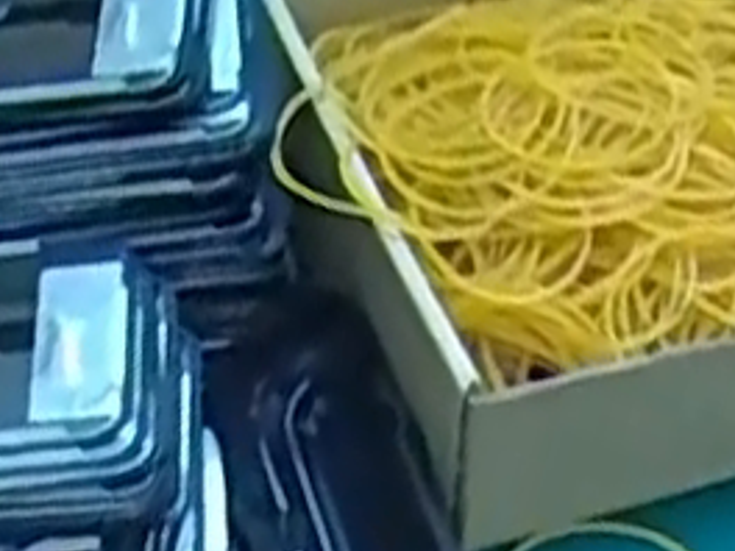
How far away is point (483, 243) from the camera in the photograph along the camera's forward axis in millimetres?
491

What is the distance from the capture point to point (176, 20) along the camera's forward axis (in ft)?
1.61

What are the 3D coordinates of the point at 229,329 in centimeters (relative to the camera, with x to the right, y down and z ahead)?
(-4.1, 1.6, 53.2)

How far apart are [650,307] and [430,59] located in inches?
4.52

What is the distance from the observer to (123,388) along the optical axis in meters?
0.45

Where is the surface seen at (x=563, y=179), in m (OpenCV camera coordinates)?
(0.054, -0.027, 0.486)

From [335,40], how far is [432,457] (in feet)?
0.55

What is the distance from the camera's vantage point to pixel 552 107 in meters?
0.50

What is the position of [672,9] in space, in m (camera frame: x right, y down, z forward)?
(0.095, -0.083, 0.547)

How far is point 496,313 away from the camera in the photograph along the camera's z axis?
1.554ft

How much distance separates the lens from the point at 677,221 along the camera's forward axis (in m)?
0.48

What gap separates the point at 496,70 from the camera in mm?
525

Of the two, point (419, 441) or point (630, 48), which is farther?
point (630, 48)

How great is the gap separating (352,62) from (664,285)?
0.457 feet

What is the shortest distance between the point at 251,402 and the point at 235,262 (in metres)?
0.05

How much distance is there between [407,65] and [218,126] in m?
0.08

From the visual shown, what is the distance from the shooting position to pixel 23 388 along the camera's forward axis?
44.7 centimetres

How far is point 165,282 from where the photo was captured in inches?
19.76

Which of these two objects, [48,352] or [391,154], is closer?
[48,352]

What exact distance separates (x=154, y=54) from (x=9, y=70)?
0.04 meters
